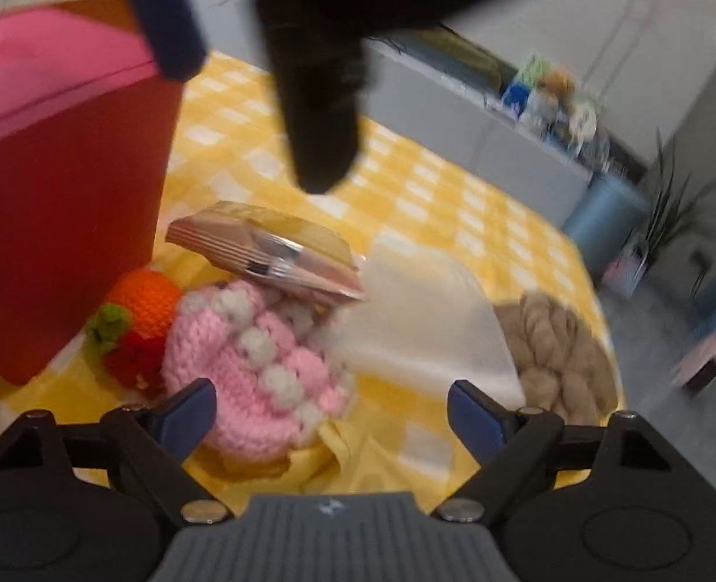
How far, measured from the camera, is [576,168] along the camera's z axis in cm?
150.8

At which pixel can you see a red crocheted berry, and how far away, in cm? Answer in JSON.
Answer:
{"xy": [134, 355], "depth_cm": 15.9}

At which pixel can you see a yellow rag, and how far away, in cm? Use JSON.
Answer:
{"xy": [359, 455], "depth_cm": 18.6}

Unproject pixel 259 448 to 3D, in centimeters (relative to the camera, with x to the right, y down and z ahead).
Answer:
(-3.6, 5.9, 15.2)

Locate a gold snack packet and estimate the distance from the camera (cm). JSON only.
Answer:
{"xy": [271, 243], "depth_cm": 17.3}

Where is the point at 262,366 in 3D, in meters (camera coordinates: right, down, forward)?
(-0.038, 0.030, 0.168)

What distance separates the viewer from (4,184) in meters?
0.092

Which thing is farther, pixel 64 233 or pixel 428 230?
pixel 428 230

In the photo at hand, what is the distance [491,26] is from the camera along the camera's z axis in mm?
1480

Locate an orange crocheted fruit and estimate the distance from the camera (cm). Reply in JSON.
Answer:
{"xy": [149, 296], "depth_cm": 16.6}

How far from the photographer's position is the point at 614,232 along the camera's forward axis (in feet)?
4.510

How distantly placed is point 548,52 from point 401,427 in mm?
1812

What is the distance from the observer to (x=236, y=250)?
0.171m

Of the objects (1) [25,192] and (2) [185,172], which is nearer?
(1) [25,192]

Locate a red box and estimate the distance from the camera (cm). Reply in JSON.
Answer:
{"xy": [9, 167], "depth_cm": 9.0}

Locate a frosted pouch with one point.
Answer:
[423, 319]

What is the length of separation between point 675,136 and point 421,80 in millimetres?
1204

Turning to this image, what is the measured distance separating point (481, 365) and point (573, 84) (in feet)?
5.801

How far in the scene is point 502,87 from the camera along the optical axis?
166.0 centimetres

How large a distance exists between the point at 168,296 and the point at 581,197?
172.2cm

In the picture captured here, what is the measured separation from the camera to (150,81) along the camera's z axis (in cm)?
13.6

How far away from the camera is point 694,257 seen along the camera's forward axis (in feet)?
5.772

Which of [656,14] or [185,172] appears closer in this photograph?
[185,172]
